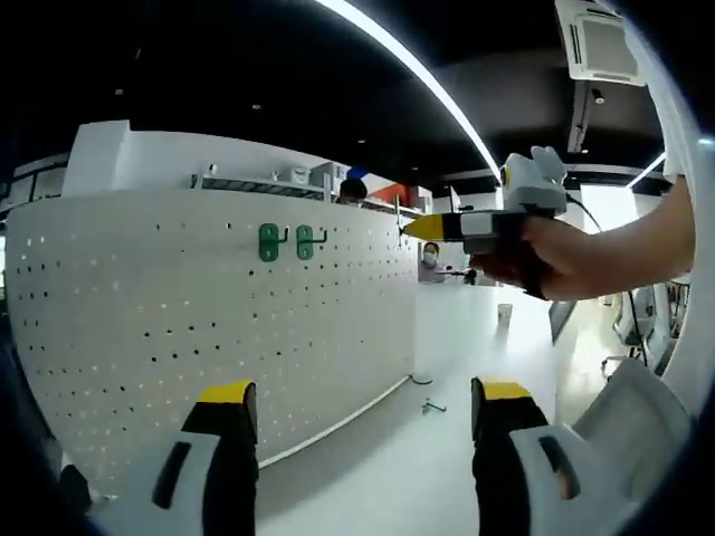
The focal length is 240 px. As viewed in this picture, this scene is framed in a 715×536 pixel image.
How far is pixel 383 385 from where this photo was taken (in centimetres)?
44.9

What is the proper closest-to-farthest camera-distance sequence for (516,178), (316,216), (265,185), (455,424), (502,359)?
(516,178) < (316,216) < (455,424) < (502,359) < (265,185)

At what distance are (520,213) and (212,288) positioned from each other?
0.313 m

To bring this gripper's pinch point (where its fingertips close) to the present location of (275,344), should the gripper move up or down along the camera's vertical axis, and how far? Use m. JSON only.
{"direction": "down", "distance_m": 0.037}

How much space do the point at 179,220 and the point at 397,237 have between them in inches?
14.59

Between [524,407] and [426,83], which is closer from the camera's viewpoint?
[524,407]

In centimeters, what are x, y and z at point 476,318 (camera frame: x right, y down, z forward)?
(51.1, 20.3, 95.2)

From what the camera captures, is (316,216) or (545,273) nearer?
(545,273)

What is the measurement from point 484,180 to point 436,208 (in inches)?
53.28

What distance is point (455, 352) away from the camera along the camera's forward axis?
0.647 m

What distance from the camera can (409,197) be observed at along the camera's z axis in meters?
4.603

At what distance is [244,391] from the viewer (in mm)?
89

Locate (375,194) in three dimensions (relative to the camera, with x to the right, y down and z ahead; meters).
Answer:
(0.271, -1.484, 4.321)

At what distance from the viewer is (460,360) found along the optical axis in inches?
23.13

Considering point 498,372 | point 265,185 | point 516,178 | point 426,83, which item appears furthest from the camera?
point 265,185

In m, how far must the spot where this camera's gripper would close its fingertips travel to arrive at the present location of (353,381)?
0.289

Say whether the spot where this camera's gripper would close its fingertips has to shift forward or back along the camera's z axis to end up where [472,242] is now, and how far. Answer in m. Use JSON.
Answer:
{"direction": "forward", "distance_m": 0.095}

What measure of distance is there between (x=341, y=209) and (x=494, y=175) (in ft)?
17.586

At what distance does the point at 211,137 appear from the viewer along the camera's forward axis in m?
2.046

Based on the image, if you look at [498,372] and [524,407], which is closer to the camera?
[524,407]

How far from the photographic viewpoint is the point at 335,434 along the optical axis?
1.088ft

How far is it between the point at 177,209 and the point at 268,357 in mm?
199

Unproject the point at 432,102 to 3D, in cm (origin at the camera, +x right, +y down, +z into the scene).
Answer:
(88.2, -211.4, 226.8)

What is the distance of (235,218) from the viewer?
22.3 cm

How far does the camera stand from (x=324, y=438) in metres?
0.322

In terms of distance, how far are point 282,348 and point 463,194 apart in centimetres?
576.6

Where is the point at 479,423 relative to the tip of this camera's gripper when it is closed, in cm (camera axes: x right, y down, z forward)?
(4.9, 0.9, -5.4)
